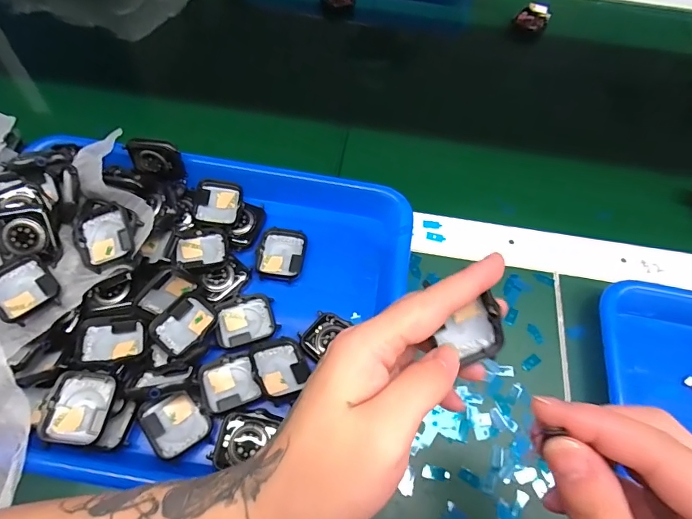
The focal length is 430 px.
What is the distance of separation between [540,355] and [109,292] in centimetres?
32.5

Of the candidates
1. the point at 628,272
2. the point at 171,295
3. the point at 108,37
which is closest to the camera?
the point at 171,295

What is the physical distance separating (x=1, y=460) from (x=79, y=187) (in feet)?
0.596

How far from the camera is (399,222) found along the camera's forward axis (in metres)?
0.346

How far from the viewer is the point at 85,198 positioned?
324 millimetres

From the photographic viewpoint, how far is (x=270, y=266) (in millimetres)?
345

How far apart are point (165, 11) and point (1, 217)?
590mm

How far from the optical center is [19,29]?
2.342 feet

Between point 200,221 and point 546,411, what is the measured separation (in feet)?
0.909

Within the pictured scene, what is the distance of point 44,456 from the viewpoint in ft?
0.843

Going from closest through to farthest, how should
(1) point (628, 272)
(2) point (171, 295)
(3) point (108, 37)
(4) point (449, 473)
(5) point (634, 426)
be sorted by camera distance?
1. (5) point (634, 426)
2. (4) point (449, 473)
3. (2) point (171, 295)
4. (1) point (628, 272)
5. (3) point (108, 37)

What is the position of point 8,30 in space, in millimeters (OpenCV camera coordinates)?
(-572, -389, 724)

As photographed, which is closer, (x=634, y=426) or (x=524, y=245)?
(x=634, y=426)

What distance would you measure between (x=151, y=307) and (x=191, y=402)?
7.5 centimetres

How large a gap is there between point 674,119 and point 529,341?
1053 millimetres

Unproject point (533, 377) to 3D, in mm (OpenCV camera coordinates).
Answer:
(141, 89, 322)

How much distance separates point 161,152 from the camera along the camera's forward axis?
0.352 meters

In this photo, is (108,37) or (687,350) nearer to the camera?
(687,350)

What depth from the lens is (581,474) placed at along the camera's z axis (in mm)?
161

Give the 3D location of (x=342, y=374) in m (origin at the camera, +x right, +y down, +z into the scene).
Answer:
(-0.001, 0.047, 0.176)

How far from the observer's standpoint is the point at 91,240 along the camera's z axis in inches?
12.23

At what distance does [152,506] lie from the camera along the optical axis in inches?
7.05

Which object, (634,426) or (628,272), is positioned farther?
(628,272)
